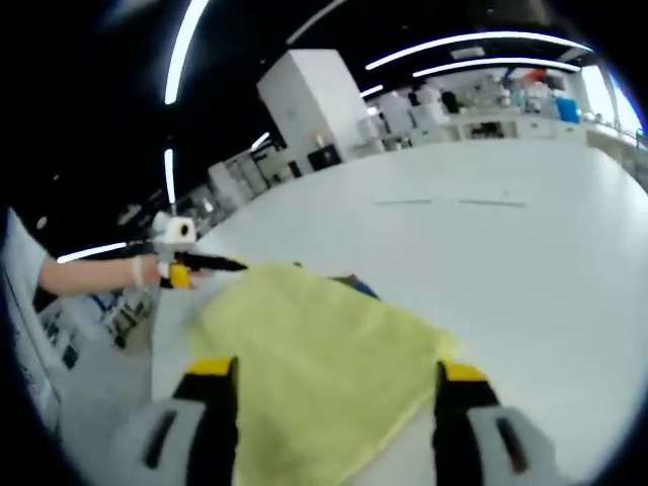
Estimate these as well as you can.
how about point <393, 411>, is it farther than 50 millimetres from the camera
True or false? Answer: True
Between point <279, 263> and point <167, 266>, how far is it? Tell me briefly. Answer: The segment joining point <167, 266> and point <279, 263> has a length of 227 millimetres.
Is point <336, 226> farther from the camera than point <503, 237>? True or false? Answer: True
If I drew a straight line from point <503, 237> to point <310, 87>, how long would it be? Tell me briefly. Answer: The Euclidean distance from point <503, 237> to point <310, 87> measures 2950 millimetres.
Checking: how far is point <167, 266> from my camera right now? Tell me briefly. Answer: Point <167, 266> is at a depth of 317 millimetres.
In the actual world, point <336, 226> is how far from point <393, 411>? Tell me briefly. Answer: Measured point to point, point <336, 226> and point <393, 411> are 338 millimetres apart.
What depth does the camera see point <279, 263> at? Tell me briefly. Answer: The depth of point <279, 263> is 369 millimetres.
